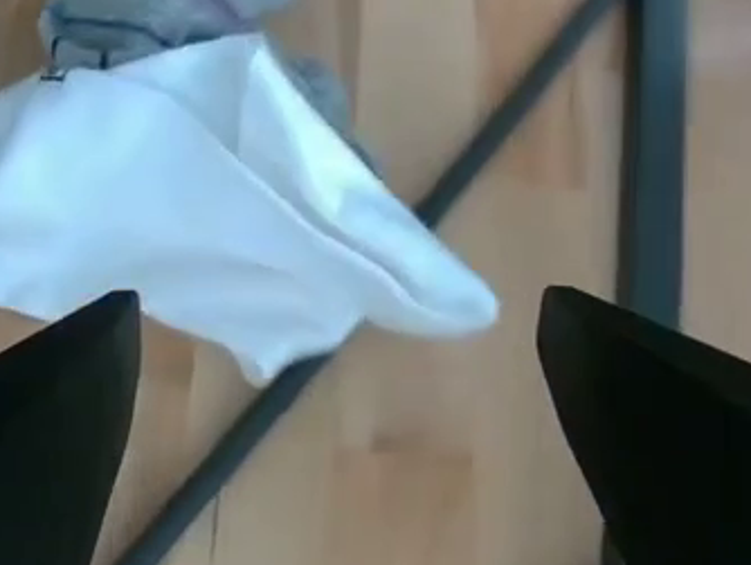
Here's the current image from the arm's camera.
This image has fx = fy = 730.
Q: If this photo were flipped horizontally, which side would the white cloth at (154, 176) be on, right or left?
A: right
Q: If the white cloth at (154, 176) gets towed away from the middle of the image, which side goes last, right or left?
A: right
